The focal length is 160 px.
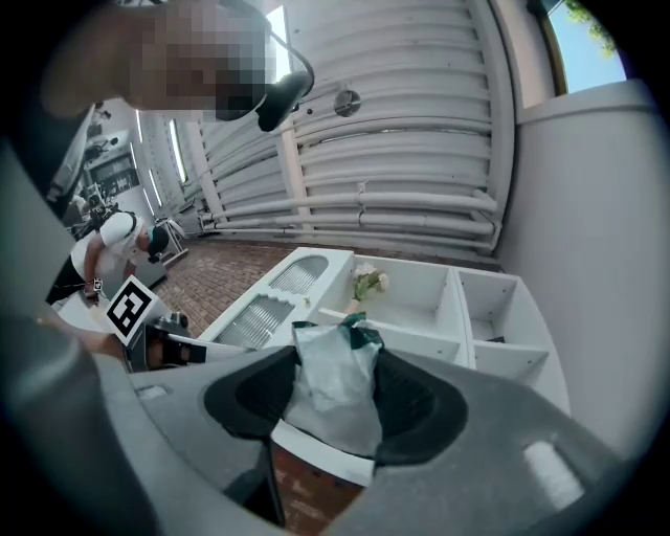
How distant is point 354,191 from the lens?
1.563 meters

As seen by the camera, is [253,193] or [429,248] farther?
[253,193]

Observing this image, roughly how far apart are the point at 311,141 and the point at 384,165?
2.721 feet

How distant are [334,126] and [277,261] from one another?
144.7cm

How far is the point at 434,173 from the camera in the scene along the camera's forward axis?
1144 millimetres

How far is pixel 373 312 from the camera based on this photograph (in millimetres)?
703

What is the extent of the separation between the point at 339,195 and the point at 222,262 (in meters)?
1.567

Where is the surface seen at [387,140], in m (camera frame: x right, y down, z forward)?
(0.466, -1.128, 1.165)

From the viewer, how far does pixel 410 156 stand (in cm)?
116.0

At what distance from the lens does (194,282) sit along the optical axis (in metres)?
1.395

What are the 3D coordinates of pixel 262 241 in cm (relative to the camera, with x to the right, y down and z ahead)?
(-100.5, -34.1, 202.9)

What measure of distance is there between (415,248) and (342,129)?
51.83 inches

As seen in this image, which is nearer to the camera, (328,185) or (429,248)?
(429,248)

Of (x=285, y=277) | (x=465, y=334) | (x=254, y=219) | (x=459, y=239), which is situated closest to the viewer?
(x=465, y=334)

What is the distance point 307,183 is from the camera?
1.722 m

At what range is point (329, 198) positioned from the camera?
1278 mm

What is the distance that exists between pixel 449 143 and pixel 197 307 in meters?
2.513

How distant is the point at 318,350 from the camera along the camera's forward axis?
0.091 metres

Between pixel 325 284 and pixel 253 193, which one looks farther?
pixel 253 193

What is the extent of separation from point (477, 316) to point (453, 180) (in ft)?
3.905

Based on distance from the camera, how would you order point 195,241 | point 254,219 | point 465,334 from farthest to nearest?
point 195,241, point 254,219, point 465,334

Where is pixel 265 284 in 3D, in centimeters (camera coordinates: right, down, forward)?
(-27.7, 7.1, 58.7)

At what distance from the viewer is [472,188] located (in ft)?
3.484
